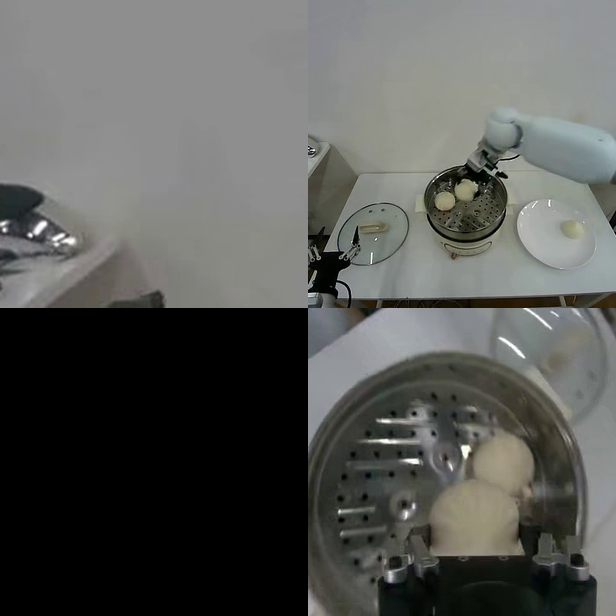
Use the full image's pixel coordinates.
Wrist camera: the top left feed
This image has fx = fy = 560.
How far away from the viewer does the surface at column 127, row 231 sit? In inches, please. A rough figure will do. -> approx. 30 inches
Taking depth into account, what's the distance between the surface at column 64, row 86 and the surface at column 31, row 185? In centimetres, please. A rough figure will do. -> approx. 14 centimetres
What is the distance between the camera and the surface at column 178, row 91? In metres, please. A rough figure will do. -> approx. 0.72 metres
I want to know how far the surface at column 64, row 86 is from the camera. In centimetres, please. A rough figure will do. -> approx. 77 centimetres
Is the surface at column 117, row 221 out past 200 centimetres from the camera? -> no
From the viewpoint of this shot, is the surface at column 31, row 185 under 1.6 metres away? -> yes
